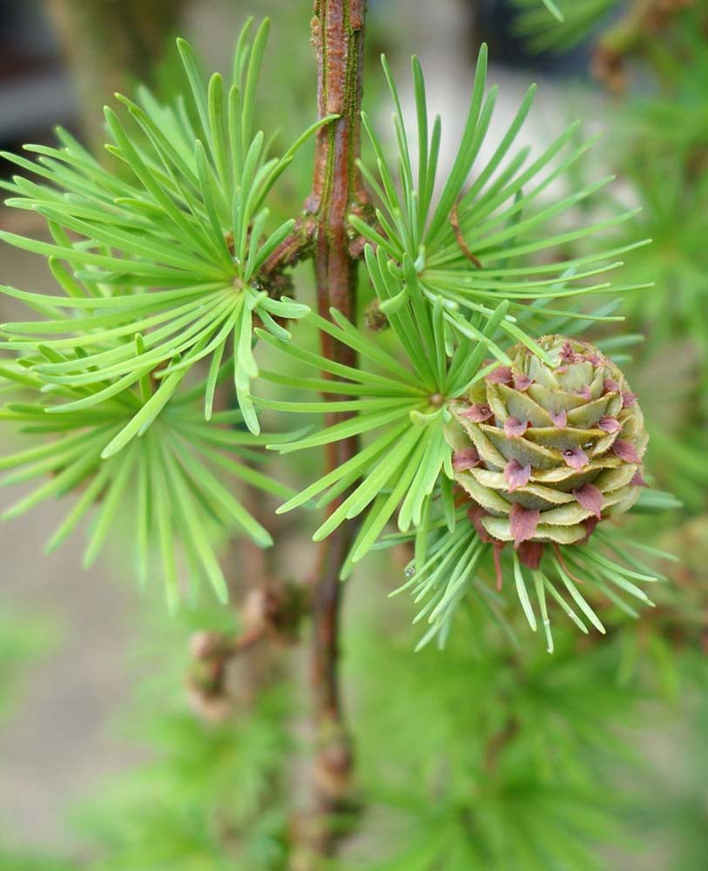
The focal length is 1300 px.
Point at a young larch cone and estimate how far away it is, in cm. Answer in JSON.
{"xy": [549, 445], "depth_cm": 15.0}
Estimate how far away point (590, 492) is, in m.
0.151
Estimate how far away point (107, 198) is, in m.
0.164
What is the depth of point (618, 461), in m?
0.151
